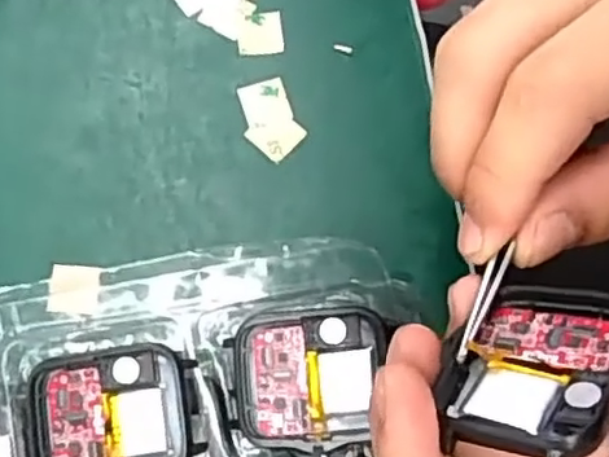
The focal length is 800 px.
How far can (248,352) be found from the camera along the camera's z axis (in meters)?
0.23

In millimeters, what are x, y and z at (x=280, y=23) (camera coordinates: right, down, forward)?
(-8, -71, 282)

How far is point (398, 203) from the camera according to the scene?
0.876 feet

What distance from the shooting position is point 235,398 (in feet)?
0.74

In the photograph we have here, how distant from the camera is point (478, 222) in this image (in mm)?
189

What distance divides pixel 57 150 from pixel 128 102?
29mm

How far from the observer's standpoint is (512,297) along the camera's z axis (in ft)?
0.63

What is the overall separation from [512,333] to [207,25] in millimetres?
159

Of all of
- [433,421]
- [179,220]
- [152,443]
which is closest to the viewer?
[433,421]

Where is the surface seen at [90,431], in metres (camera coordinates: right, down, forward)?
(-0.059, 0.056, 0.219)

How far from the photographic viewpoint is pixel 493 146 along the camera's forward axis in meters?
0.18

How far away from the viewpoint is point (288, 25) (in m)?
0.28

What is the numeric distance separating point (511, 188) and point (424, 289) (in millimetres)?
81

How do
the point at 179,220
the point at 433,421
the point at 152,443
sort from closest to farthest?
the point at 433,421, the point at 152,443, the point at 179,220

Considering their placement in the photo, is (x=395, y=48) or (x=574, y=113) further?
(x=395, y=48)

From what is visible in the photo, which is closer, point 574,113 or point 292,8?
point 574,113

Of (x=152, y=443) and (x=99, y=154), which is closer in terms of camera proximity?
(x=152, y=443)

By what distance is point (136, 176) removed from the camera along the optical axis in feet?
0.88

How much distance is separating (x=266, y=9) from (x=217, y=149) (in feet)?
0.18

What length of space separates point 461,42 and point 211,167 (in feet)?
0.35

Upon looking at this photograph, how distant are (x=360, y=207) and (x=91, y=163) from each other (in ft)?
0.30

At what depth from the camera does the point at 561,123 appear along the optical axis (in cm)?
17.5

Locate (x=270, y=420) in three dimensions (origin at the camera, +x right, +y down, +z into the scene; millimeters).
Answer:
(-10, 53, 222)
